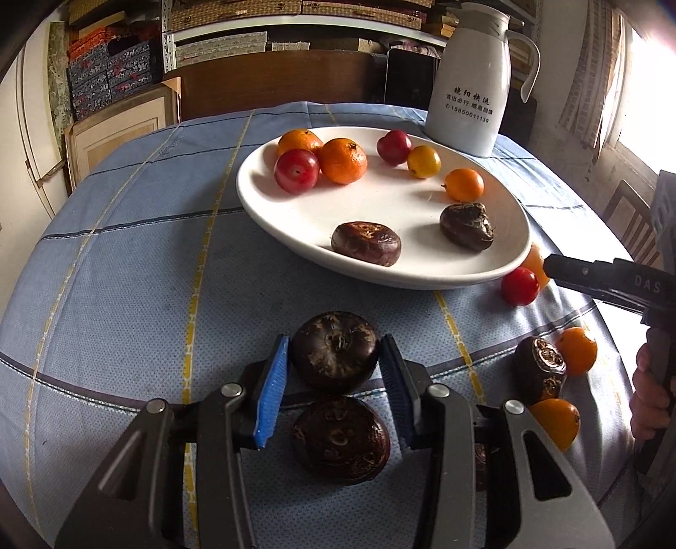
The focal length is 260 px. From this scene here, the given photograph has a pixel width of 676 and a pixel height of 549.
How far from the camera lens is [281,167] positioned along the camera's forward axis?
0.190m

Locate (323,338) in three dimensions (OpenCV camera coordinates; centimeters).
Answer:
(-0.5, 2.7, 11.3)

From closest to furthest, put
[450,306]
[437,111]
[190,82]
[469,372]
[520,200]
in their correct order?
[469,372]
[450,306]
[520,200]
[437,111]
[190,82]

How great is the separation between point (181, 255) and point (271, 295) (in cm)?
8.4

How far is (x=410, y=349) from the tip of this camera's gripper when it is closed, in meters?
0.044

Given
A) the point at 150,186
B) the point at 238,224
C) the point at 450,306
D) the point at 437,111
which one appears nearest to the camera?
the point at 450,306

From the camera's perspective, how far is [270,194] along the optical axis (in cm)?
20.1

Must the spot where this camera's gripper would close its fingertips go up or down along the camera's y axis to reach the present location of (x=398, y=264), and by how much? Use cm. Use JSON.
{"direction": "up", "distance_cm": 4.3}

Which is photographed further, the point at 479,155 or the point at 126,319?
the point at 479,155

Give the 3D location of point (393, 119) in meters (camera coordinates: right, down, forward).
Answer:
(0.119, -0.321, 0.447)

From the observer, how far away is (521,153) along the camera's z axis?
1.370 feet

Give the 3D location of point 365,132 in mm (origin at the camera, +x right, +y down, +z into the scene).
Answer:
(39, -181, 286)

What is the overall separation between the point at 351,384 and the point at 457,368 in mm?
68

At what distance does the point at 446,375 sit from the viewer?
5.03 inches

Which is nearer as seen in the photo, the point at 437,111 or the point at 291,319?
the point at 291,319

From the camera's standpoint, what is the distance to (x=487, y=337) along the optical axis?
0.473 ft

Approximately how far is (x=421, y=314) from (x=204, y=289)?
0.139 metres

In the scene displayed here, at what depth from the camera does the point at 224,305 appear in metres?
0.149

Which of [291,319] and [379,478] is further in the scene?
[291,319]

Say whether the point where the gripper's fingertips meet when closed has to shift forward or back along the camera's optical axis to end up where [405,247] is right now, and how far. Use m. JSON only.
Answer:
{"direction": "forward", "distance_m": 0.047}

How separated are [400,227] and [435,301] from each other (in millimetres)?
67

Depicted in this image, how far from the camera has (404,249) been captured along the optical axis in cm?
17.6

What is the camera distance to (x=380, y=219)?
20.1cm

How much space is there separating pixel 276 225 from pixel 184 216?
0.128m

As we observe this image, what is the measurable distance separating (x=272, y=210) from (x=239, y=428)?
0.156 meters

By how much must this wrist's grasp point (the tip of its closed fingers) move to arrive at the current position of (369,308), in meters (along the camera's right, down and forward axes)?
(0.021, -0.017, 0.024)

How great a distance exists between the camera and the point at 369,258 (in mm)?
136
